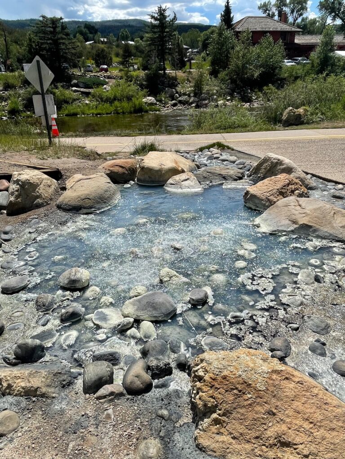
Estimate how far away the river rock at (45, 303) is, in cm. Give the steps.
Endpoints: (35, 302), (54, 302)
Real size ~ 19.7 cm
Apparent size = 54 - 35 = 19 px
Focal length ~ 340 px
Distance from the camera = focal length * real size / apparent size = 340 * 19.7 / 19 = 352.5 cm
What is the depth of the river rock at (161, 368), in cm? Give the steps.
Endpoints: (147, 368), (172, 368)
Real size ~ 19.6 cm
Apparent size = 172 - 147 = 25 px
Distance from the camera = focal length * real size / apparent size = 340 * 19.6 / 25 = 266.6 cm
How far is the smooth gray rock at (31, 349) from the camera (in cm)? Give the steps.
Endpoints: (13, 351), (45, 351)
Real size ~ 26.5 cm
Apparent size = 45 - 13 = 32 px
Distance from the camera = focal length * real size / apparent size = 340 * 26.5 / 32 = 281.6 cm
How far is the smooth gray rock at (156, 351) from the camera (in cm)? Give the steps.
Endpoints: (140, 350), (168, 350)
Real size ~ 24.1 cm
Apparent size = 168 - 140 = 28 px
Distance from the camera = focal length * real size / apparent size = 340 * 24.1 / 28 = 292.6 cm
